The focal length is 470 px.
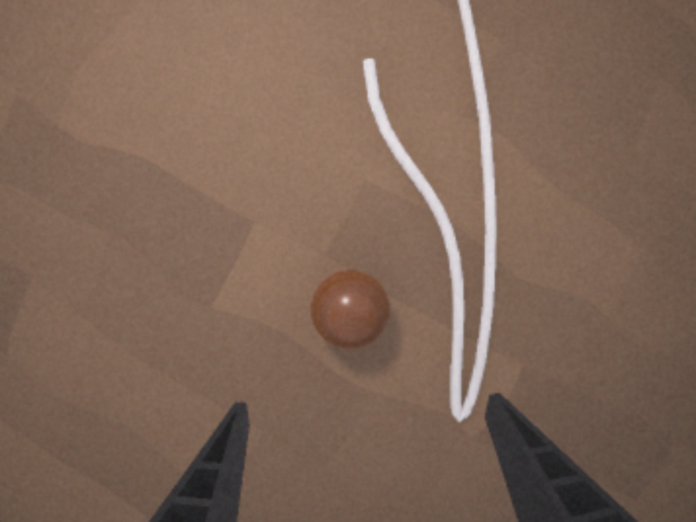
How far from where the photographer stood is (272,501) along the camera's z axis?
0.881ft

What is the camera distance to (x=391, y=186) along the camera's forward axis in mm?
247

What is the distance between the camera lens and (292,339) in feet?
0.835

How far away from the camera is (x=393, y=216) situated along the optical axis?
0.816ft

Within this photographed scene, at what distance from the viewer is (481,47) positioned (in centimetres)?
23.9

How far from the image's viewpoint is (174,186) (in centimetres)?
24.0

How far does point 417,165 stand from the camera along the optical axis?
246 mm

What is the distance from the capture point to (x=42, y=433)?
255mm

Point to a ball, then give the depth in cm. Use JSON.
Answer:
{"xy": [350, 309], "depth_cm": 21.4}
